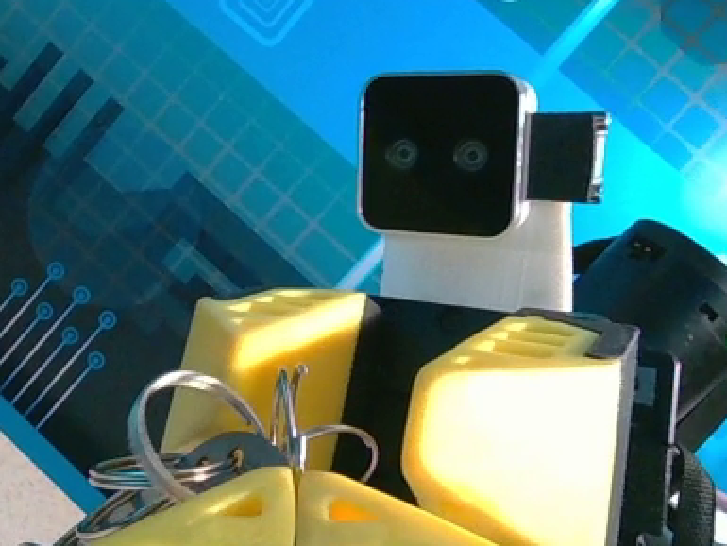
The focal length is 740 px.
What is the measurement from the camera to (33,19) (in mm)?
701

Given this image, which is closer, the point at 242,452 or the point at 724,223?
the point at 242,452

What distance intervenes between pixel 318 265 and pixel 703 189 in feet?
1.17

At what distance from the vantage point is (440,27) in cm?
68.8

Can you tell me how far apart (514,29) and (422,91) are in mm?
540

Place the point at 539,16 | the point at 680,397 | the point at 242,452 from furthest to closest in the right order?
the point at 539,16
the point at 680,397
the point at 242,452

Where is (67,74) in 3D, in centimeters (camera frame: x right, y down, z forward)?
(-29.8, -19.9, 70.4)

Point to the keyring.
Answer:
(133,471)

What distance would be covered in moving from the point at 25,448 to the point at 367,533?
2.330ft

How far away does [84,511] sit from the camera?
2.237ft

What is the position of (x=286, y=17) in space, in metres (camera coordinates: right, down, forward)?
(-0.075, -0.245, 0.693)

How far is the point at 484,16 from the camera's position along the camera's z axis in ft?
2.25

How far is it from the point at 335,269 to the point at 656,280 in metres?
0.47

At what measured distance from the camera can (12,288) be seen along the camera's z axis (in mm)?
721

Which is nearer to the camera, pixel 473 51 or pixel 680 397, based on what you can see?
pixel 680 397

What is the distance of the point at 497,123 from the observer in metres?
0.19

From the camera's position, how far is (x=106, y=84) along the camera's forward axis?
70.4 centimetres

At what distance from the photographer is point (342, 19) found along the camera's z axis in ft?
2.27
